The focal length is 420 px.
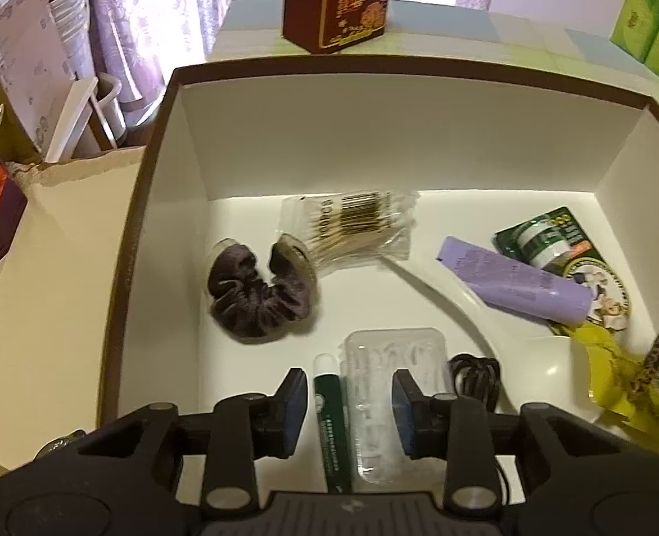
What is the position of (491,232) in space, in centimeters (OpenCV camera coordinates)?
(12.2, -2.7, 30.0)

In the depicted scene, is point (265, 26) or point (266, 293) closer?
point (266, 293)

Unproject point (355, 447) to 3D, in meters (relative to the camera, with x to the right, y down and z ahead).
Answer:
(0.012, 0.089, 0.196)

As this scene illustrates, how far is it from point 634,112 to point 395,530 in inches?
13.33

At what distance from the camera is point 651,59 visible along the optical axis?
493 mm

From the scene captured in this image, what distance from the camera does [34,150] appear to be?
2.498 feet

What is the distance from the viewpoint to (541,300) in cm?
24.6

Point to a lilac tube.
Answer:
(517,281)

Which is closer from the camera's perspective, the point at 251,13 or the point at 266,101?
the point at 266,101

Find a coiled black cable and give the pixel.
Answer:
[475,377]

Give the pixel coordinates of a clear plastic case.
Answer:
(388,397)

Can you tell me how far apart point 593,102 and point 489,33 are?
0.321m

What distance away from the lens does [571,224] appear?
0.307 meters

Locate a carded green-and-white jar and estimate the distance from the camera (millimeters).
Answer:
(542, 239), 264 millimeters

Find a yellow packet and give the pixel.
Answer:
[635,380]

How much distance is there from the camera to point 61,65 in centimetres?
90.4

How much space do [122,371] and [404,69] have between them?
0.703 feet

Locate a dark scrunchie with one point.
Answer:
[258, 295]

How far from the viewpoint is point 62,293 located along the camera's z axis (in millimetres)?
575

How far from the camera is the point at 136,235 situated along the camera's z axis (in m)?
0.156

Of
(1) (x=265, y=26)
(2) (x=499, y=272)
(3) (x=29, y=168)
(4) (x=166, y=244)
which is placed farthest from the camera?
(3) (x=29, y=168)

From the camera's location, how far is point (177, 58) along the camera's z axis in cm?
137.0

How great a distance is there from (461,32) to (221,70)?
1.333 ft
